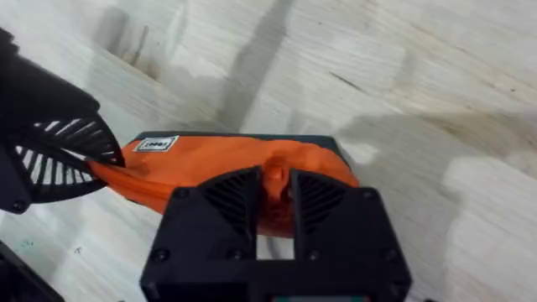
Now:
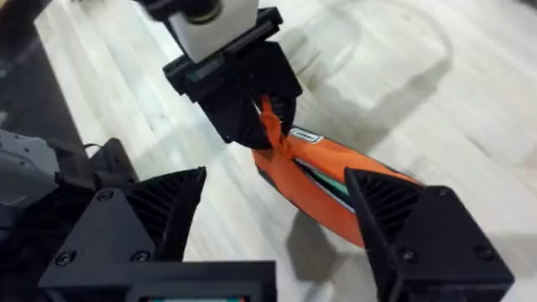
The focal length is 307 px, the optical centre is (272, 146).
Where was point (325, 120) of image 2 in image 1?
[183, 108]
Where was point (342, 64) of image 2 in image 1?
[178, 34]
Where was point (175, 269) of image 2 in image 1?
on the gripper
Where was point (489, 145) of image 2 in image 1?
[357, 77]
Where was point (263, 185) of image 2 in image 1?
[146, 206]
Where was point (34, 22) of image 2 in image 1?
out of view
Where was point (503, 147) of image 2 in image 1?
[371, 74]
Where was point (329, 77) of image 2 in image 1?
[170, 55]
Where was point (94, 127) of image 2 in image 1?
out of view
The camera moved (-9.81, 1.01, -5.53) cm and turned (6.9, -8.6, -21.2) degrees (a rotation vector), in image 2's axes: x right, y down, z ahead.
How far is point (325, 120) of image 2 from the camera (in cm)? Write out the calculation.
Same point in image 1: (183, 108)
Lens distortion: small
Without the rotation = (183, 108) rotated by (-6.9, 8.6, 21.2) degrees = (243, 125)
Parallax in x = 243 - 325 = -82 px
Pixels from centre = 243 - 272 = -29 px
Depth = (focal length × move right - pixels from centre × move ahead) / parallax = (307 × (-9.81) - (-29) × (-5.53)) / (-82) = (-3011.67 - 160.37) / (-82) = -3172.04 / (-82) = 38.7 cm
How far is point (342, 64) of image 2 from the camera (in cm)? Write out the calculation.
Same point in image 1: (178, 34)
Lens distortion: small
Without the rotation = (178, 34) rotated by (-6.9, 8.6, 21.2) degrees = (265, 59)
Parallax in x = 265 - 342 = -77 px
Pixels from centre = 265 - 272 = -7 px
Depth = (focal length × move right - pixels from centre × move ahead) / parallax = (307 × (-9.81) - (-7) × (-5.53)) / (-77) = (-3011.67 - 38.71) / (-77) = -3050.38 / (-77) = 39.6 cm
